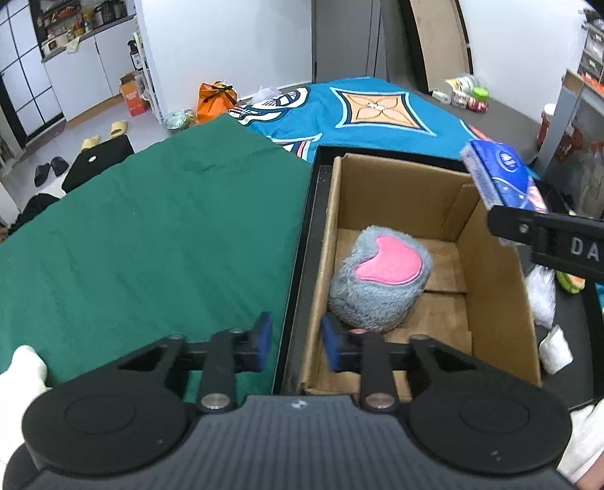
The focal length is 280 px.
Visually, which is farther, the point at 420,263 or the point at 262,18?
the point at 262,18

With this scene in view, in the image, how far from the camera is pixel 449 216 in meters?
0.260

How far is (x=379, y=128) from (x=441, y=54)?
52.7cm

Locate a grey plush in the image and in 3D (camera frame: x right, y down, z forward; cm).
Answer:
[377, 279], at (5.5, 1.9, 18.8)

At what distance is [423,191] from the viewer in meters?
0.247

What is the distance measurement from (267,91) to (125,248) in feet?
4.042

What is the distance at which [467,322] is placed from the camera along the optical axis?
9.09 inches

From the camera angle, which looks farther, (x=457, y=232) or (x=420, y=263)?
(x=457, y=232)

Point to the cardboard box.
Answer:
(490, 271)

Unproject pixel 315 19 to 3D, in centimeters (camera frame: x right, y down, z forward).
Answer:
(10.4, -132.2, 119.4)

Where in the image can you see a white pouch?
[555,348]

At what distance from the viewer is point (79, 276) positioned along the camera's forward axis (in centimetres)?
29.6

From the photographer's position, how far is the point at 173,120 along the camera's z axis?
3.712ft

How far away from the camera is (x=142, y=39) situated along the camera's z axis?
0.951 metres

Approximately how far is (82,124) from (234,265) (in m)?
2.458

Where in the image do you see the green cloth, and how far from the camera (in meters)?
(150, 234), 0.331 meters

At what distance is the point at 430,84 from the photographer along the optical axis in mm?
632

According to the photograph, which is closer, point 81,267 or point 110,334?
point 110,334

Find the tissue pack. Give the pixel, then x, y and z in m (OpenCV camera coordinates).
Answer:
[502,176], at (0.121, -0.044, 0.130)

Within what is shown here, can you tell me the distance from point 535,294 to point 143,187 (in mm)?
551

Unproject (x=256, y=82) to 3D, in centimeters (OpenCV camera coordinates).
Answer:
(-22.8, -94.8, 135.9)

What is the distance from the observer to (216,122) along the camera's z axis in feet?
1.616
